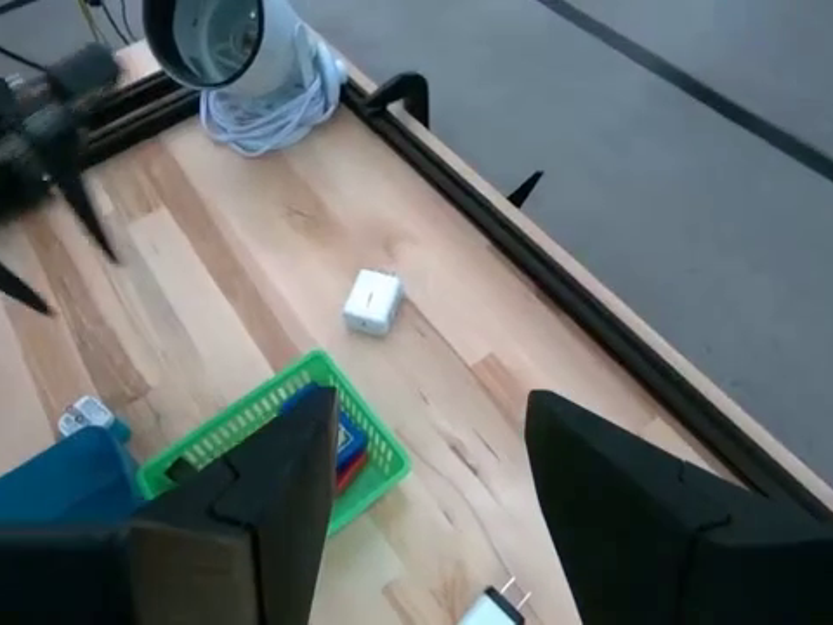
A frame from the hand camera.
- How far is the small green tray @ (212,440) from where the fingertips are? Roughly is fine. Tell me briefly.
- The gap is 33 centimeters.
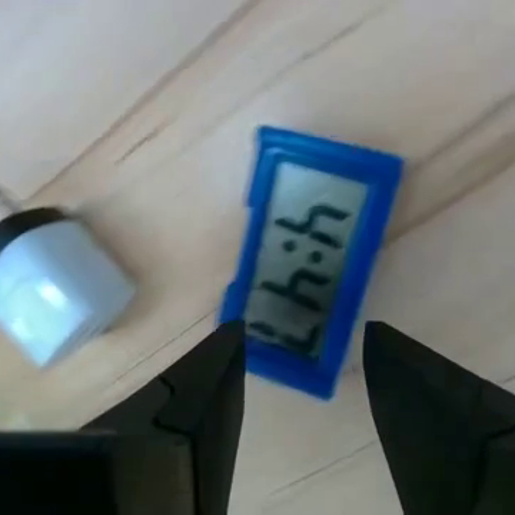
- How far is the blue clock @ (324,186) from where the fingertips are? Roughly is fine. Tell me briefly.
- The gap is 4 centimeters.
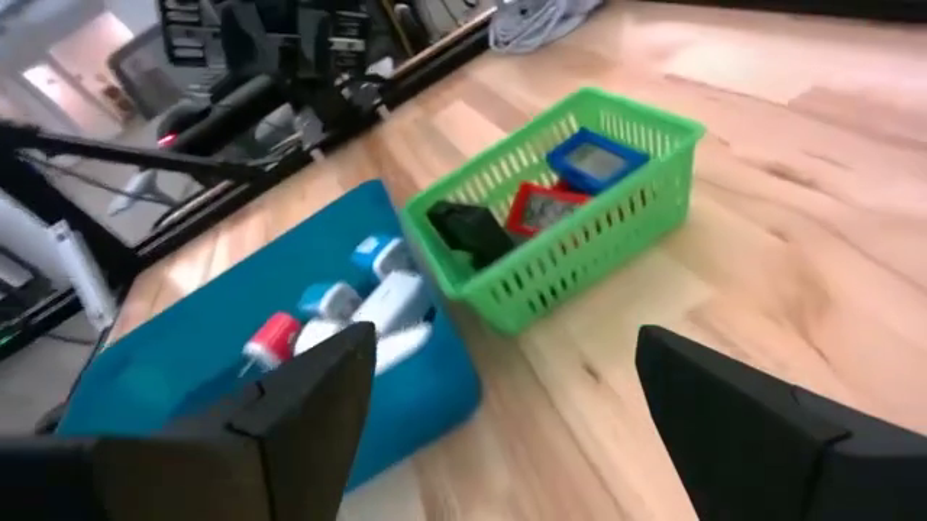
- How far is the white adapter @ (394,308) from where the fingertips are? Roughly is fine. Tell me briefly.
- The gap is 19 centimeters.
